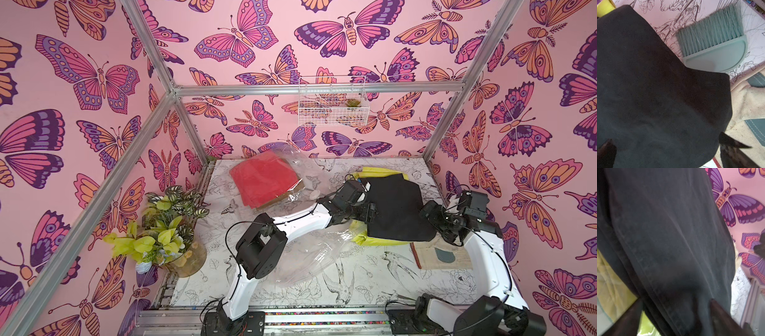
Input: In the gripper frame, how far must I translate up or down so I'm aligned with the teal hand brush located at <713, 38>? Answer in centimetres.
Output: up 6.6cm
Input: How far left/right must the TCP travel to sit in line with the teal hand brush located at <713, 38>? Answer in centimetres.
Output: right 9.2cm
Input: How far forward of the tool tip is the teal hand brush located at <713, 38>, along the tool axis? Answer in centimetres.
Output: roughly 16.8cm
